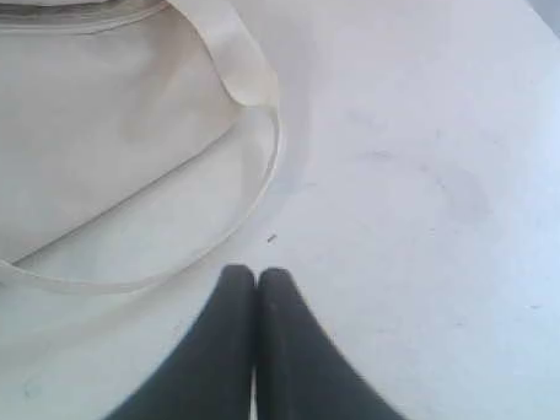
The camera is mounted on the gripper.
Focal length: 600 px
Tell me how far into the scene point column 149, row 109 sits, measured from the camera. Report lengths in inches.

about 15.2 in

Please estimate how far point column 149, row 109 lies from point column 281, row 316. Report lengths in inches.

about 12.2 in

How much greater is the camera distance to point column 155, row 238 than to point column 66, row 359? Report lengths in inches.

about 2.3 in

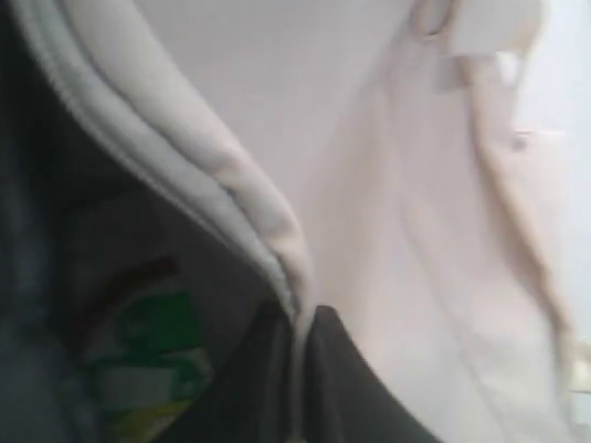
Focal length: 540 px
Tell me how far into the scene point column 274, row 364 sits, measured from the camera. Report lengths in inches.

about 3.6 in

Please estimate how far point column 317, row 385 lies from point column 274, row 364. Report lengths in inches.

about 0.3 in

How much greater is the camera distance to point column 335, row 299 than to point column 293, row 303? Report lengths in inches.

about 5.4 in

